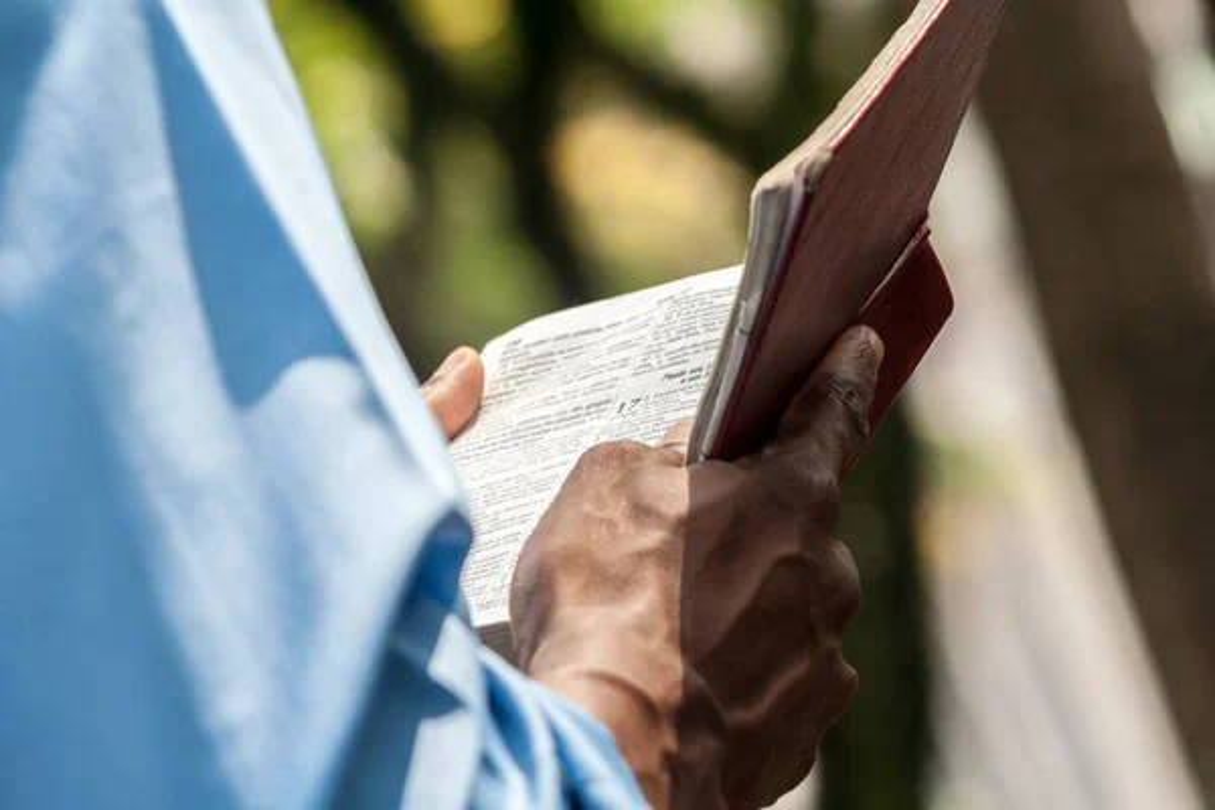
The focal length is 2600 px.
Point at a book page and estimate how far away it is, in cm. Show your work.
Position in the image: (578, 410)
Opposite edges: (460, 584), (732, 268)
Size in the image = √((732 - 460)² + (584 - 268)²) = 417 px
True size ≈ 16.0 cm
Distance = focal length · true size / size in the image = 2600 · 16.0 / 417 = 99.8 cm
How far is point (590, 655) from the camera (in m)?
0.81
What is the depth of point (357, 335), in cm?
72.9
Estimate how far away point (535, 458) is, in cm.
98.2
